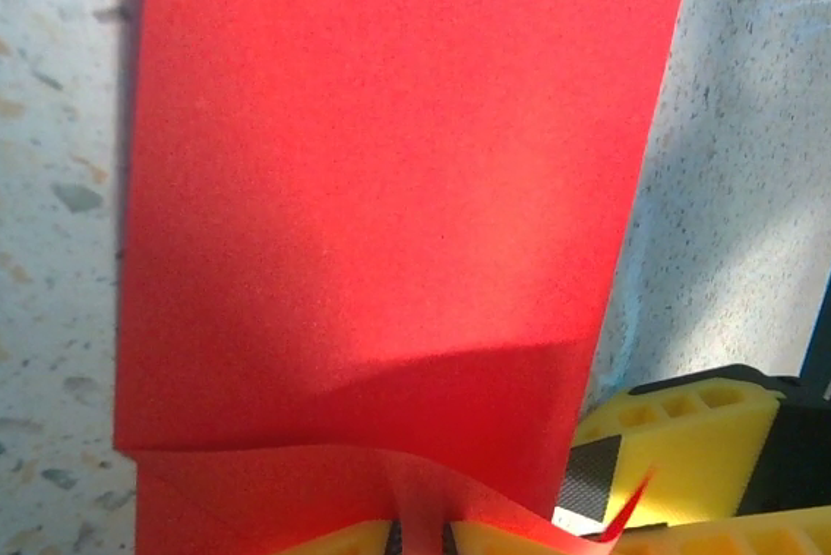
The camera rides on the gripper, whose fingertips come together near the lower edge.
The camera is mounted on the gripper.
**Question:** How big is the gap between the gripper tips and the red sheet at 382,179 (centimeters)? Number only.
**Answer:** 5.8

